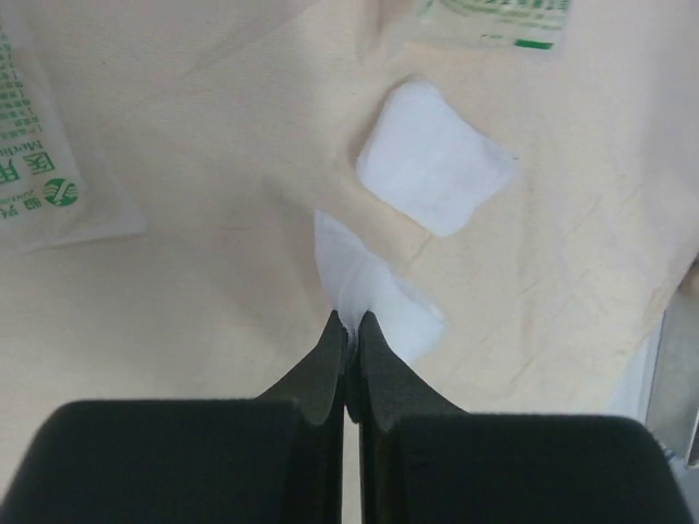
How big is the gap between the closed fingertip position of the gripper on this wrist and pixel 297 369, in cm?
5.7

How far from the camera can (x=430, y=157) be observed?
0.188m

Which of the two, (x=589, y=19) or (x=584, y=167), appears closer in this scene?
(x=589, y=19)

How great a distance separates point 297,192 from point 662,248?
11.36 inches

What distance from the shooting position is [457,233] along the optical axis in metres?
0.224

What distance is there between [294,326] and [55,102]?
12.5 cm

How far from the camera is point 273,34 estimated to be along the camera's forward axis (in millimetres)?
151

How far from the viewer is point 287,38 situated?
153 millimetres

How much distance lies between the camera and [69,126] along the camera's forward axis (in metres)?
0.136

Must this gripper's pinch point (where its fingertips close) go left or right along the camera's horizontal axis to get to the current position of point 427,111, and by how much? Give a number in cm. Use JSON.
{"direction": "right", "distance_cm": 3.1}

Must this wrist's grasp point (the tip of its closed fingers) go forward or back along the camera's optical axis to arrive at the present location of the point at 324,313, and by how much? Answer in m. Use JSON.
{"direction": "forward", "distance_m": 0.058}

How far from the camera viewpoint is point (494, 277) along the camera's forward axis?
24.9 centimetres

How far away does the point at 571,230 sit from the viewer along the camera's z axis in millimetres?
263

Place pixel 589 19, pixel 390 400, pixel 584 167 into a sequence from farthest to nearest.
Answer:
pixel 584 167 → pixel 589 19 → pixel 390 400

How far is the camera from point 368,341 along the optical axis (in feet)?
0.371

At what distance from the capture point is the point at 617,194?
0.883 feet

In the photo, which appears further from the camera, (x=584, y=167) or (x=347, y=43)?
(x=584, y=167)

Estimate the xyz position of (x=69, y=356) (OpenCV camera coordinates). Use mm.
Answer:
(-111, 35, 163)

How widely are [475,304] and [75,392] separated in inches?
7.97

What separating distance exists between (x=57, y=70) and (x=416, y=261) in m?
0.163

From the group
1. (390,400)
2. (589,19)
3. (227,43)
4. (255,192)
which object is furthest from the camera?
(589,19)

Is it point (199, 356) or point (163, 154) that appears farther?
point (199, 356)

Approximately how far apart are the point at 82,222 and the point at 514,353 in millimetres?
257

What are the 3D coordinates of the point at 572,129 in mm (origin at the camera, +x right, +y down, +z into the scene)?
(118, -74, 231)

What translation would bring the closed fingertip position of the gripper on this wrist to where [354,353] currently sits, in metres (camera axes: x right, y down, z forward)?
(0.000, 0.002, -0.041)

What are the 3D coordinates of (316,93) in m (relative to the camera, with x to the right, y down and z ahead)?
(-0.016, -0.067, 0.165)
